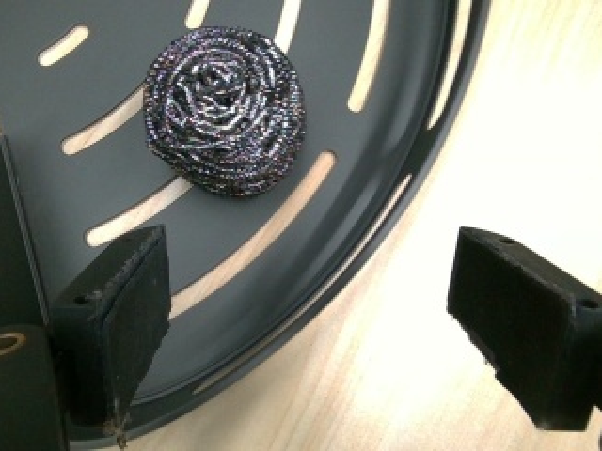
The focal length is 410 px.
### ok so the surface at x=85, y=335 and the tray located at x=401, y=141, which one is further away from the camera in this shot
Tell me briefly.
Looks like the tray located at x=401, y=141.

### From the surface at x=239, y=123, how far is the tray located at x=401, y=141? Round it. Tell me briefly.
Straight line: 8 cm.

### So how far is the surface at x=286, y=373 from the surface at x=174, y=117? Round it. Tell me briefly.
roughly 11 cm

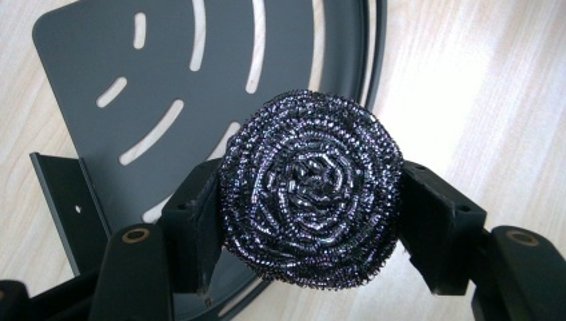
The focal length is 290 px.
### From the dark slotted quarter-round tray located at x=86, y=60, how far is the surface at x=517, y=68? Round it. Tell me briefly.
Straight line: 29 cm.

### So how far is the surface at x=176, y=139 from the surface at x=430, y=56? Round it. Tell me briefly.
roughly 18 cm

